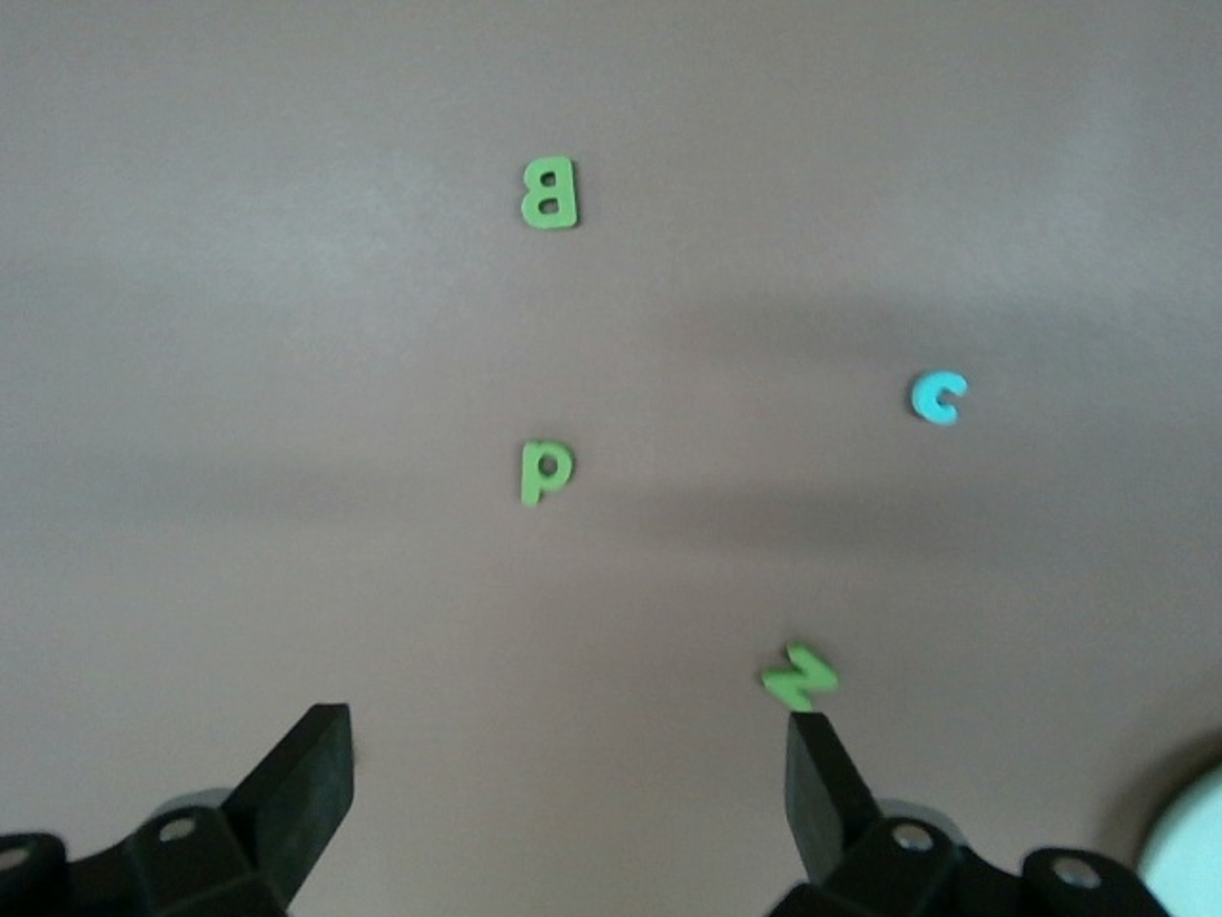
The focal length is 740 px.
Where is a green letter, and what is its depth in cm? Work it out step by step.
Pixel: (548, 205)
Opposite edges: (549, 157), (549, 228)
Size in pixels = 228 - 157 = 71 px
Physical size ≈ 3.2 cm
Distance from the camera = focal length · physical size / size in pixels = 740 · 3.2 / 71 = 33.4 cm
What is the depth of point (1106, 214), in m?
0.354
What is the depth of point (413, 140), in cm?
34.7
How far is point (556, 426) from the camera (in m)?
0.380
